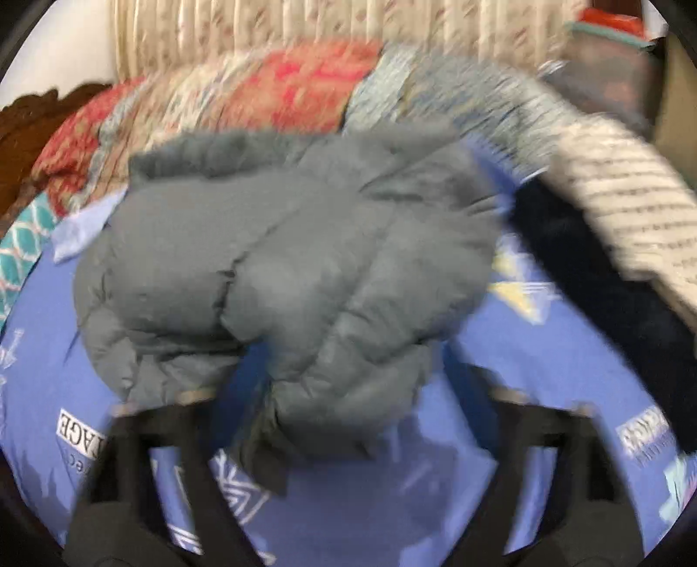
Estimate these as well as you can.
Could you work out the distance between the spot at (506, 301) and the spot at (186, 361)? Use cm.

28.9 centimetres

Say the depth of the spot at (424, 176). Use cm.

20.0 centimetres

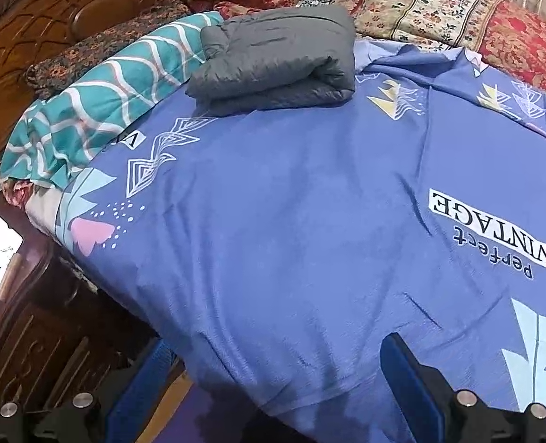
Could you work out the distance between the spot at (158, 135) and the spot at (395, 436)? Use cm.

45.1 centimetres

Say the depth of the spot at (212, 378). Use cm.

20.1 centimetres

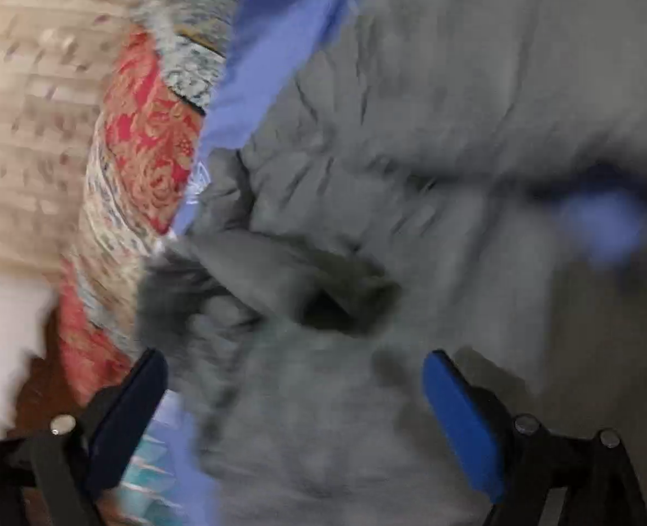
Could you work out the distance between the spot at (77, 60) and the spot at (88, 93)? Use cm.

14.5 centimetres

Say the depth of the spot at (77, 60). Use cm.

77.2 centimetres

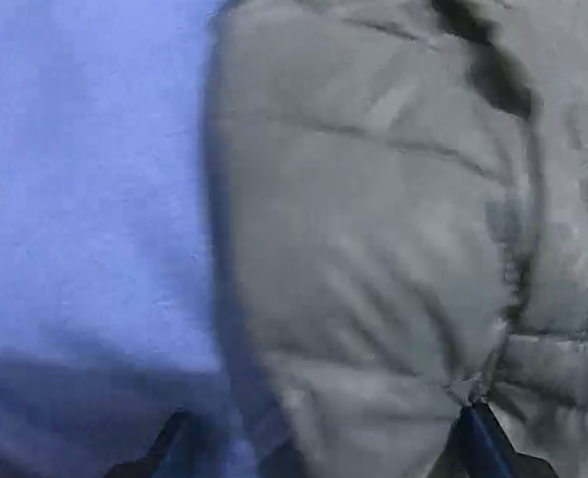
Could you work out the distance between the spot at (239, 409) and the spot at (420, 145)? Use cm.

8.0 centimetres

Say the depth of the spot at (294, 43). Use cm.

12.2 centimetres

